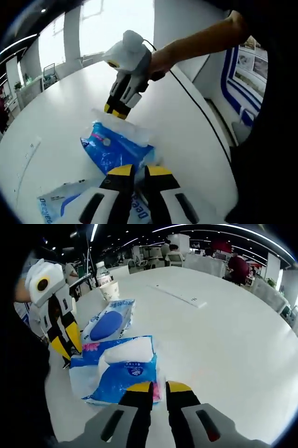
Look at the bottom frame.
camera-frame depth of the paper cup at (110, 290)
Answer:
284 mm
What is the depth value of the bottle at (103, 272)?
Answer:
280 mm
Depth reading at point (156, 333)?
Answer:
221 mm
